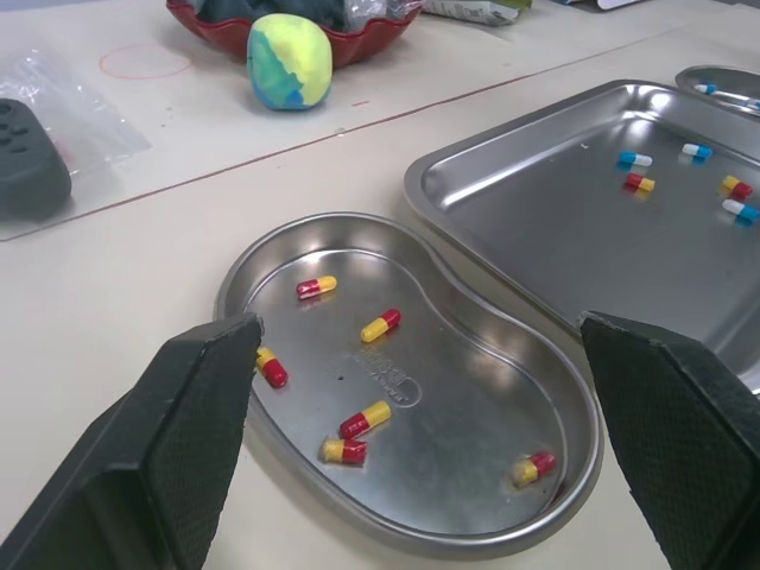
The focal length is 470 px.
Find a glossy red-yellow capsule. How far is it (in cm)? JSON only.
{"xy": [375, 415], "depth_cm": 18.6}
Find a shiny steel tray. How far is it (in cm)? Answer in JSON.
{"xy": [481, 392], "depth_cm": 20.0}
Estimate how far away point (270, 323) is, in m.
0.220
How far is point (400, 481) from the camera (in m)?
0.171
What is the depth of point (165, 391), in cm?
6.6
